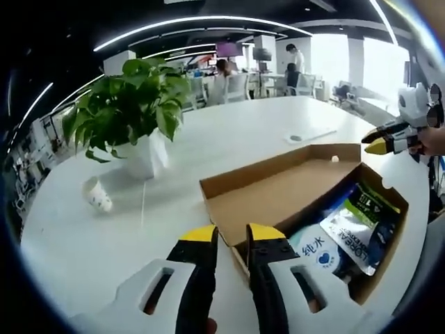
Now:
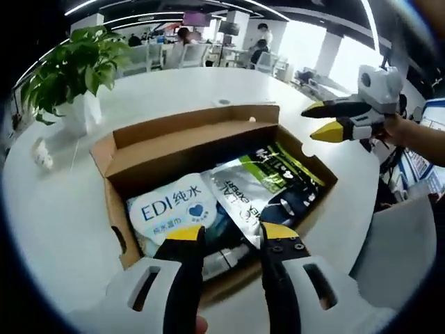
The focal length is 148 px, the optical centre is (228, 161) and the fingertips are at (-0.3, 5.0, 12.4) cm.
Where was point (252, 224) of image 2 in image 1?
[363, 259]
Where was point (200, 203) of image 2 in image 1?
[326, 251]
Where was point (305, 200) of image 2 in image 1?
[390, 228]
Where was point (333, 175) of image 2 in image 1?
[405, 202]
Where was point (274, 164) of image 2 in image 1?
[365, 202]
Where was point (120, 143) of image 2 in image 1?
[210, 193]
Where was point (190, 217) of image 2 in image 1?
[321, 265]
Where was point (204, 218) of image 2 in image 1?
[331, 264]
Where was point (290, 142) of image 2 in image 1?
[373, 178]
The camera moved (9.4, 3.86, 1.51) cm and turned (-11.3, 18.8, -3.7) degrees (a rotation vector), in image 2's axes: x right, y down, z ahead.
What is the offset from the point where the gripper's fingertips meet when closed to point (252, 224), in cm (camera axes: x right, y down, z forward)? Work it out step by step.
Match in image 1: (363, 259)
Lens distortion: too large to triangulate
Estimated depth ≈ 14.4 cm
Right of the camera ≈ 2.5 cm
Down from the camera ≈ 6.7 cm
Offset = (right, down, depth) − fingertips = (2.5, 6.7, 14.4) − (-0.3, 5.0, 12.4) = (2.8, 1.7, 2.0) cm
Between the fingers? no
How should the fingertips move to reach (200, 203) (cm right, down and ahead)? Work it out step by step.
Match in image 1: (326, 251)
Lens distortion: too large to triangulate
Estimated depth ≈ 15.8 cm
Right of the camera ≈ -3.1 cm
Down from the camera ≈ 4.7 cm
Offset = (right, down, depth) − fingertips = (-3.1, 4.7, 15.8) − (-0.3, 5.0, 12.4) = (-2.8, -0.3, 3.4) cm
Between the fingers? no
